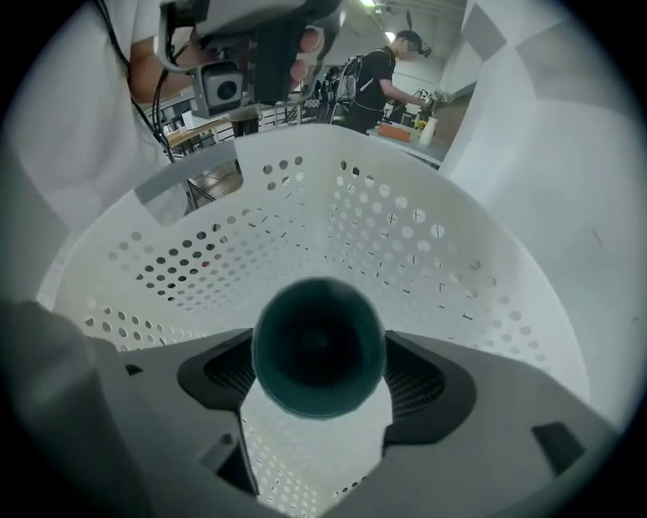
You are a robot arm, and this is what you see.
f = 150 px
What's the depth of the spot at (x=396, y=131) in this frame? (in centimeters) 89.9cm
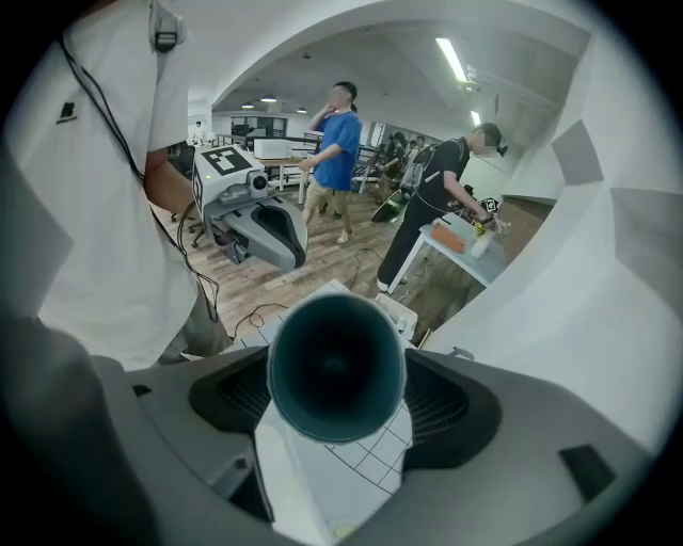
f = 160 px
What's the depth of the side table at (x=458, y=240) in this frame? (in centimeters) 96.7cm
